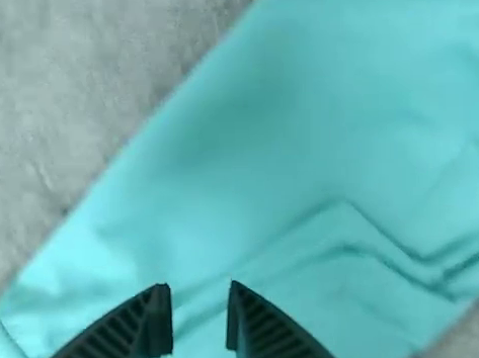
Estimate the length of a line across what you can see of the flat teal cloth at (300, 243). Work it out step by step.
True span ~ 14.9 cm
Opposite edges: (155, 114), (419, 350)
Apparent span = sqrt((419 - 155)**2 + (350 - 114)**2) = 354 px
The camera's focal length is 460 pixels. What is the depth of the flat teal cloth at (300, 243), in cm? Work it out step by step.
Distance = focal length * true span / apparent span = 460 * 14.9 / 354 = 19.4 cm
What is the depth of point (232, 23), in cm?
19.4
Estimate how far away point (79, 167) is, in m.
0.20
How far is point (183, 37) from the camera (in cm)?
19.6
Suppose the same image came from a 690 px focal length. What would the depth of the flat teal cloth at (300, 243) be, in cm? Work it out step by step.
Distance = focal length * true span / apparent span = 690 * 14.9 / 354 = 29.0 cm
